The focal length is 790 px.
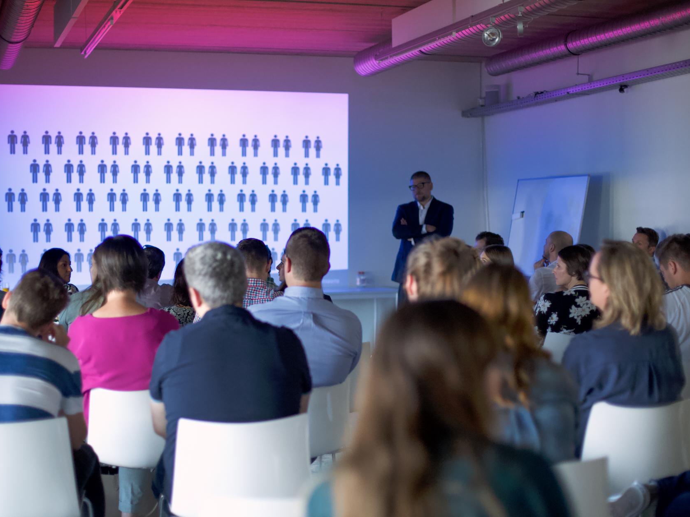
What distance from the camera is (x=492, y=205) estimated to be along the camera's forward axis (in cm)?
1008

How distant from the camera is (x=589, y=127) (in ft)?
27.4

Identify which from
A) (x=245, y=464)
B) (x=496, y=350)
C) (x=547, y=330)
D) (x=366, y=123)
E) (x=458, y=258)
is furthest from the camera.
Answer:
(x=366, y=123)

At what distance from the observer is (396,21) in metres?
7.55

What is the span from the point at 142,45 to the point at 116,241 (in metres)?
5.98

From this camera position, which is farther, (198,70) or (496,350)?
(198,70)

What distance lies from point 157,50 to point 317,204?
2.54 metres

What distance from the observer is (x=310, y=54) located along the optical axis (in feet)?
30.9

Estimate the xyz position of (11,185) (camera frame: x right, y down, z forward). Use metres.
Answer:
(-3.62, -0.79, 8.45)

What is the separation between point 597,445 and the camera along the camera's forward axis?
2544 millimetres

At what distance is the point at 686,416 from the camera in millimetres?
2663

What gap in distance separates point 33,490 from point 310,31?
6675 mm

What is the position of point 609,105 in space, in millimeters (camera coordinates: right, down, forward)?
(2694, -1566, 8084)

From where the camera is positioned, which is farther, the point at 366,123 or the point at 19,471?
the point at 366,123

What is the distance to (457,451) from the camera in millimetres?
1051

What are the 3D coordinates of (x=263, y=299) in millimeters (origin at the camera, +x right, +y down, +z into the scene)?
(-436, 222, 4221)

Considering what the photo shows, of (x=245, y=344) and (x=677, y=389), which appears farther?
(x=677, y=389)

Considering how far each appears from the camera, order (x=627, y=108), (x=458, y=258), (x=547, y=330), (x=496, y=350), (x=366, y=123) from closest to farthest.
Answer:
(x=496, y=350), (x=458, y=258), (x=547, y=330), (x=627, y=108), (x=366, y=123)

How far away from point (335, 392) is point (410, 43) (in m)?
4.78

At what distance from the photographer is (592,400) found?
2744 mm

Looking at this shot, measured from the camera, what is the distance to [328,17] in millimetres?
7561

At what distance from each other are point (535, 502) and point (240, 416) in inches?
54.5

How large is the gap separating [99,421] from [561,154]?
6960 mm
